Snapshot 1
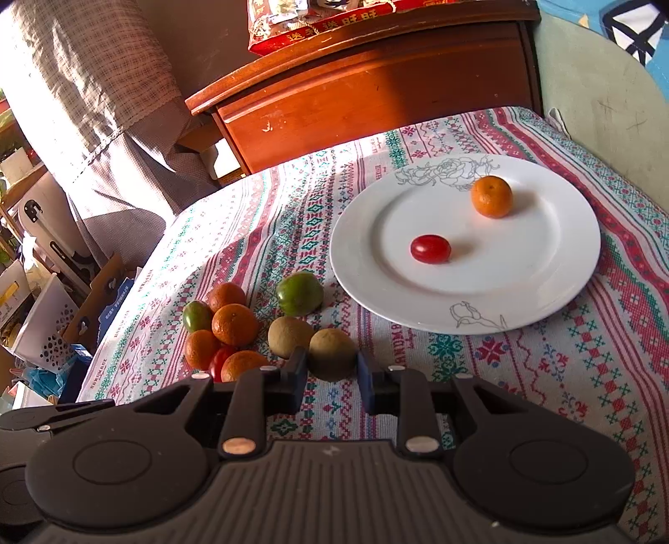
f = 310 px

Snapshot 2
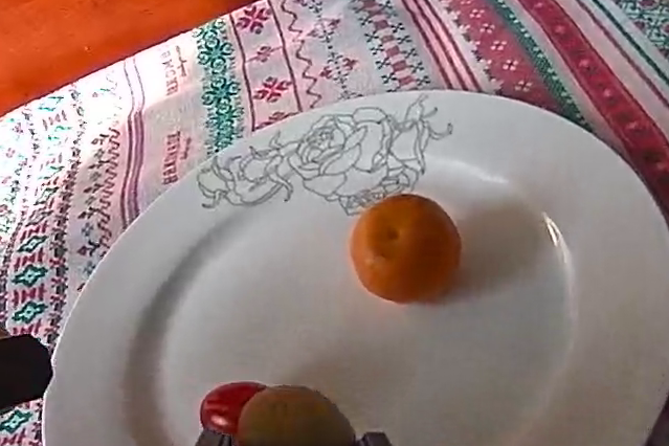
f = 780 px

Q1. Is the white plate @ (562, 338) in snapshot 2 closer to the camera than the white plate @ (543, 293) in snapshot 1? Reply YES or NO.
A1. NO

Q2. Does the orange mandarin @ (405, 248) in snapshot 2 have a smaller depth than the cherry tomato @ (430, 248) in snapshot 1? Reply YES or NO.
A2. NO

